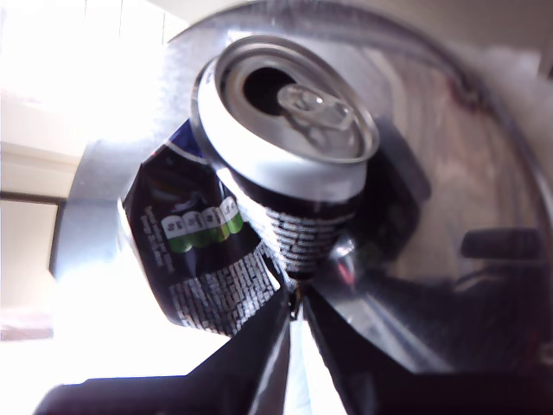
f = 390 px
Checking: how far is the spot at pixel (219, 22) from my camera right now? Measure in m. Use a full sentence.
The spot at pixel (219, 22) sits 0.200 m from the camera.
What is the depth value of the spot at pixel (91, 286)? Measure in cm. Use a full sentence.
The spot at pixel (91, 286) lies at roughly 23.8 cm from the camera.
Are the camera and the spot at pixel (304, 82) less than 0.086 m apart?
nope
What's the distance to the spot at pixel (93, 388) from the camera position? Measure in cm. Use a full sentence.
The spot at pixel (93, 388) is at a depth of 5.7 cm.
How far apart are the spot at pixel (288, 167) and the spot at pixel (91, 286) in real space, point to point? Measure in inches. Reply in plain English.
Straight-line distance, the spot at pixel (288, 167) to the spot at pixel (91, 286): 7.5 in.
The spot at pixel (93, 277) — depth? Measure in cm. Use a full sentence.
The z-distance from the camera to the spot at pixel (93, 277) is 23.7 cm.
